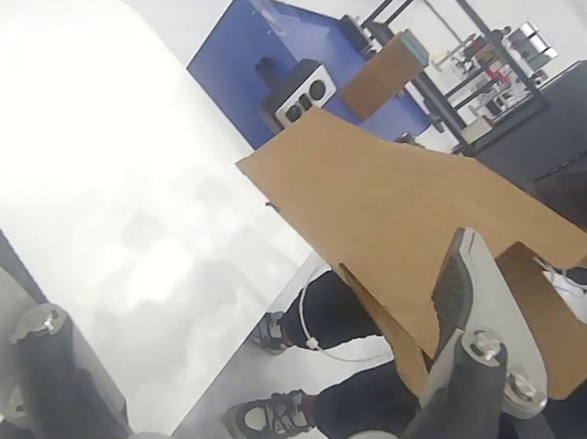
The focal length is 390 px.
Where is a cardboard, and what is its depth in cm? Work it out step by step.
Position in the image: (394, 66)
Edge pixels: (349, 107), (410, 51)
Apparent size = sqrt((410 - 349)^2 + (107 - 51)^2) = 83 px
True size ≈ 15.4 cm
Distance = focal length * true size / apparent size = 390 * 15.4 / 83 = 72.4 cm
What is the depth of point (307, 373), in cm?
142.6
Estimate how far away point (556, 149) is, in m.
3.644
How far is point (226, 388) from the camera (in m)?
1.196
